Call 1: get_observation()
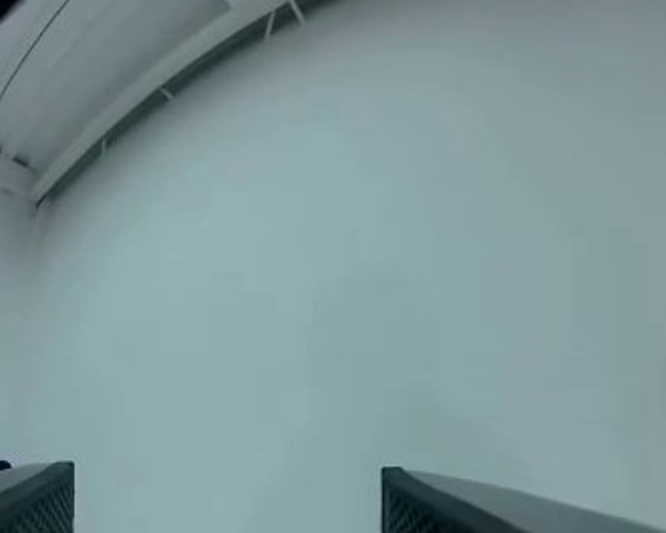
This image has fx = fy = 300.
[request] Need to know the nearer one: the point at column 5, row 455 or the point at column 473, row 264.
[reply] The point at column 473, row 264.
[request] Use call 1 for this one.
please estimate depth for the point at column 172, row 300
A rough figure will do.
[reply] 78 centimeters.
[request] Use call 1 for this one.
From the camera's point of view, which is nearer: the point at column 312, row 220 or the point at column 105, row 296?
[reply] The point at column 312, row 220.
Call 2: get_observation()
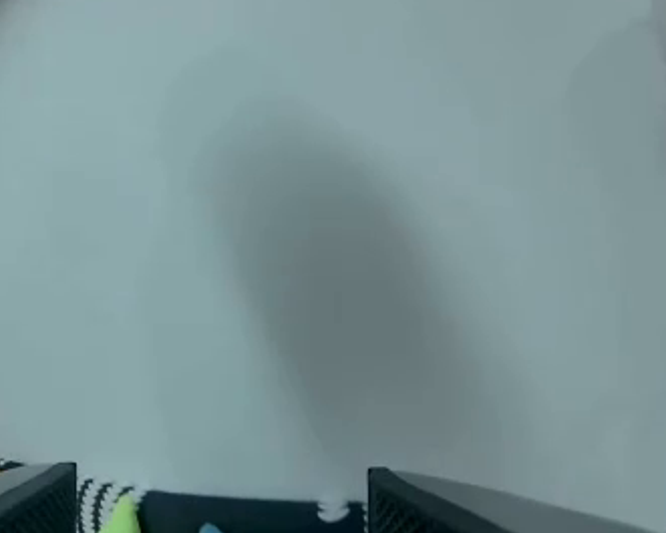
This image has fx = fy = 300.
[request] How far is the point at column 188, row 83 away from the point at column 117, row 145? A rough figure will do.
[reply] 17 centimeters.
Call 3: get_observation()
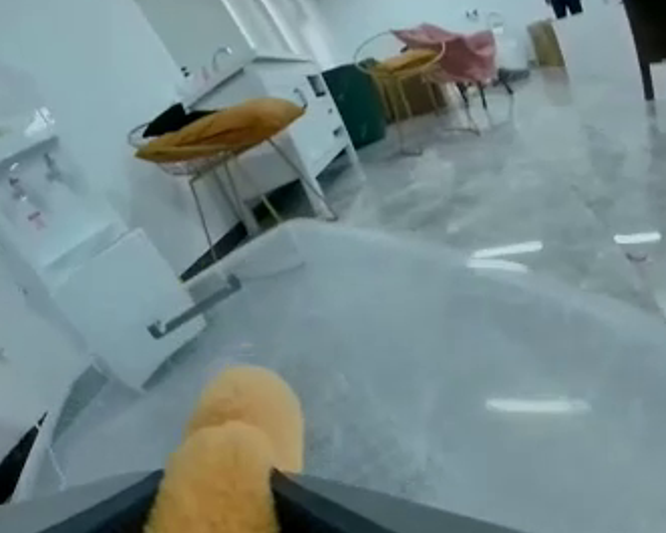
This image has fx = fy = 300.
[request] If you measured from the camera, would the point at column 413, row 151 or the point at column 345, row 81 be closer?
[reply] The point at column 413, row 151.
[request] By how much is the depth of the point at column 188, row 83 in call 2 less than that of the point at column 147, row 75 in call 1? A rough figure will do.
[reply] 72 centimeters.
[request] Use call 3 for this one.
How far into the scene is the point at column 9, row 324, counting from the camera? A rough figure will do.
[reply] 54 centimeters.
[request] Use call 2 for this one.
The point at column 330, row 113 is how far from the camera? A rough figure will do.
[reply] 42 centimeters.
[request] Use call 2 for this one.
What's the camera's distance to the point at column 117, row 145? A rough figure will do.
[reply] 46 centimeters.
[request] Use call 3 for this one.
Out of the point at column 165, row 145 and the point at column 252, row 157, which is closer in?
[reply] The point at column 165, row 145.
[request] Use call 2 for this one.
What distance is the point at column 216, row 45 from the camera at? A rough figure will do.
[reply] 45 centimeters.
